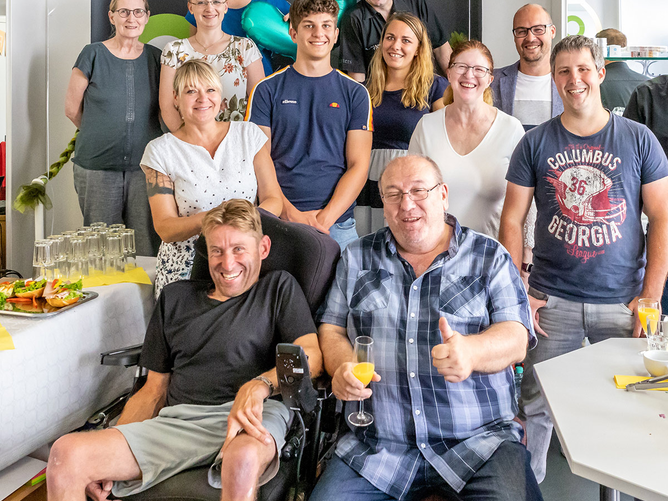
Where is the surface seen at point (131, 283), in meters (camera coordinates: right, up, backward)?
(-0.73, -0.12, -2.83)

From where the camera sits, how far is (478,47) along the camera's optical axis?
8.97 feet

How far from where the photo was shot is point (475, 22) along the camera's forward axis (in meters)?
4.40

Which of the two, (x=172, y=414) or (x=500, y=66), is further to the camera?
(x=500, y=66)

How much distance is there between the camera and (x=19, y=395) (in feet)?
7.38

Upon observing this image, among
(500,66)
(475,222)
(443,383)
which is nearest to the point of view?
(443,383)

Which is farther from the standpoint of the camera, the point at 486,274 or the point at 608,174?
the point at 608,174

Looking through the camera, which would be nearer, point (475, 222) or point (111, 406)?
point (111, 406)

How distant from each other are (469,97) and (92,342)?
60.5 inches

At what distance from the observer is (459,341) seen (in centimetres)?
181

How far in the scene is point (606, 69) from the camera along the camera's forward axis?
375 cm

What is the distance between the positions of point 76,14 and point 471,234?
3468 millimetres

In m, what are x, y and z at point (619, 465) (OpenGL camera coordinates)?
(0.54, -0.41, -1.45)

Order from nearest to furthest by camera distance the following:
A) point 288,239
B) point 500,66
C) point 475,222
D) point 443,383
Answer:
point 443,383 < point 288,239 < point 475,222 < point 500,66

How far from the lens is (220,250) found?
7.26 feet

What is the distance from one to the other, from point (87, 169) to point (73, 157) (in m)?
0.30

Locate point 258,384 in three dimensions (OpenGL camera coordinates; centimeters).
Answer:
(-19, -35, -204)

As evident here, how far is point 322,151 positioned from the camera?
303cm

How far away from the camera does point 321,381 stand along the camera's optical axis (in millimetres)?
2133

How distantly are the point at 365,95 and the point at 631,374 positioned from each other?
160 centimetres

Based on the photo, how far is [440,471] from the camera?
6.17 feet

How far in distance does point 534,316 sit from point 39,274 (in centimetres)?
169

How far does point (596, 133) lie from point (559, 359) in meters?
0.83
